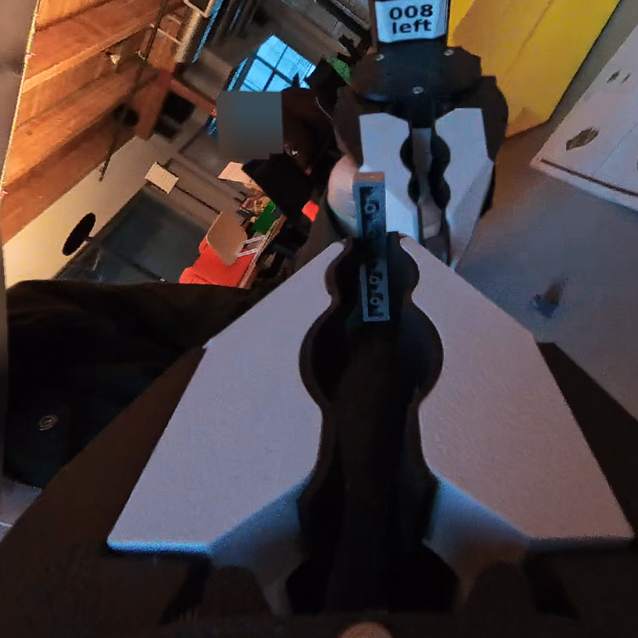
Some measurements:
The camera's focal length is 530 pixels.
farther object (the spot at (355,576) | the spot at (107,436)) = spot at (355,576)
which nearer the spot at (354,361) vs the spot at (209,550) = spot at (209,550)
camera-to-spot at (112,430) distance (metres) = 0.084
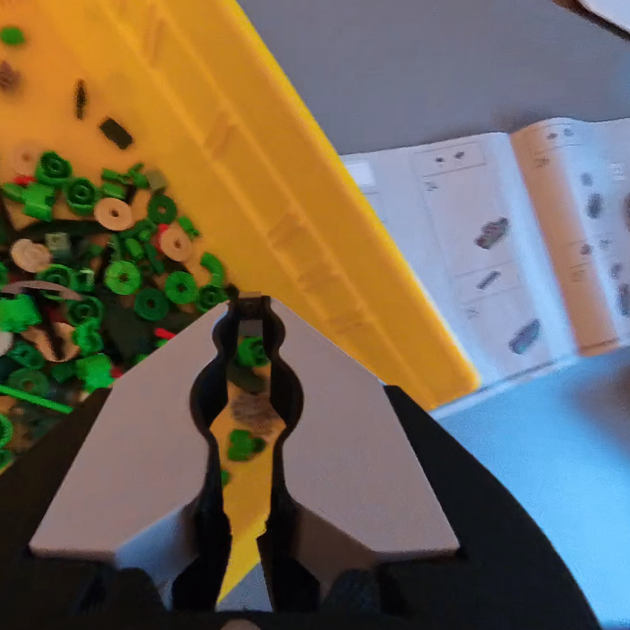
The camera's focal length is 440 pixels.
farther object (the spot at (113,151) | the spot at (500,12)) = spot at (500,12)
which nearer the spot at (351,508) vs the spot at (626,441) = spot at (351,508)
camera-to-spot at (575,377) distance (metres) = 0.348
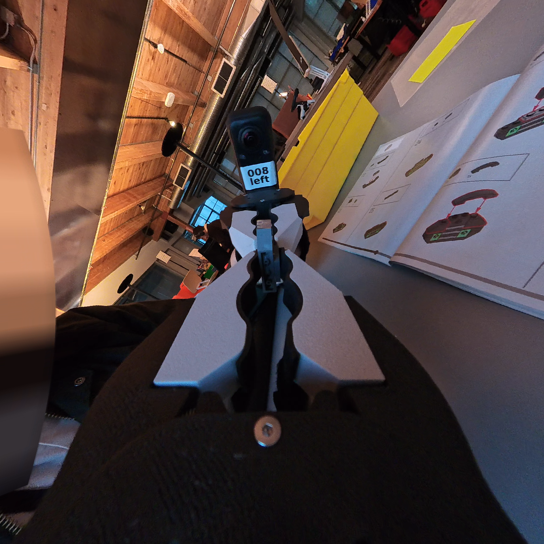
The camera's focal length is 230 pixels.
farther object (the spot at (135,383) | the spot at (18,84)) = spot at (18,84)
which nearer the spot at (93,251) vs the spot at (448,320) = spot at (448,320)
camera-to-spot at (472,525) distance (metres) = 0.038
